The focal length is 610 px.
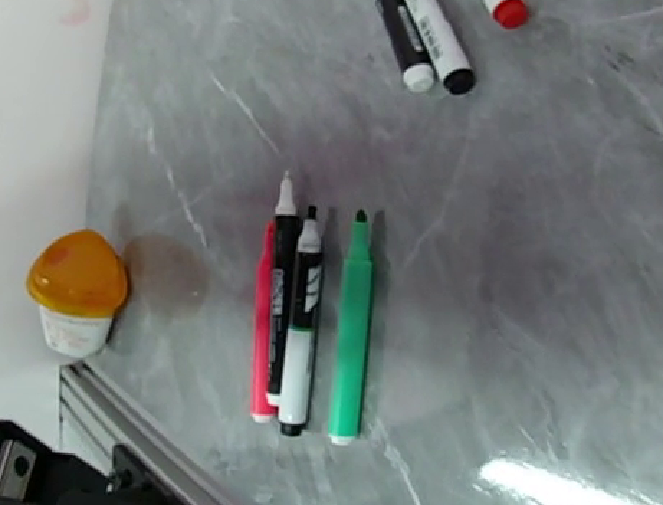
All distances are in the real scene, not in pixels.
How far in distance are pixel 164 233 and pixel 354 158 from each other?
23.1 centimetres

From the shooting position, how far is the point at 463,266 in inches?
10.78

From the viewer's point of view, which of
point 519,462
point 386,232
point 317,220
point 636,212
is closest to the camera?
point 636,212

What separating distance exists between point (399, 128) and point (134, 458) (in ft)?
1.34

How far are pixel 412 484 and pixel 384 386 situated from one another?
53 mm

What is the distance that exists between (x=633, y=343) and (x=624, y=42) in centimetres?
11.7

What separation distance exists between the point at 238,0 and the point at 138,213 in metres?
0.22

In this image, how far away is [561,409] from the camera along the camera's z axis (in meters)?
0.23

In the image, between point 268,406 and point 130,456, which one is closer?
point 268,406

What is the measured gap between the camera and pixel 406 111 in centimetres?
30.1

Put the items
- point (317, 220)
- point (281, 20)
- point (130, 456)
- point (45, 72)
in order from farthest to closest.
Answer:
point (45, 72), point (130, 456), point (281, 20), point (317, 220)

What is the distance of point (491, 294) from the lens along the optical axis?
0.859ft

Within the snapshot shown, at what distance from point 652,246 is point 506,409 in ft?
0.31

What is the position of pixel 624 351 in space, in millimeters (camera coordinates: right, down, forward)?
(113, 38, 212)

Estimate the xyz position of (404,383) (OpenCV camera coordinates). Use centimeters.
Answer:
(3.7, 6.5, 29.8)

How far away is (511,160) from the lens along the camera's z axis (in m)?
0.26

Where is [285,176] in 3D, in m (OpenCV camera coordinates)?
(-0.027, -0.045, 0.360)

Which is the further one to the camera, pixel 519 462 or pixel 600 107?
pixel 519 462

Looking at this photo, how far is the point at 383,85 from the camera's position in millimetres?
314

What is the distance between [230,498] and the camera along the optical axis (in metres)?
0.42

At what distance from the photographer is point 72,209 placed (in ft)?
2.32

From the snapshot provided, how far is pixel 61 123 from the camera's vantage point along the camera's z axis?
2.230 ft

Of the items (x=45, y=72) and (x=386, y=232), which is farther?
(x=45, y=72)
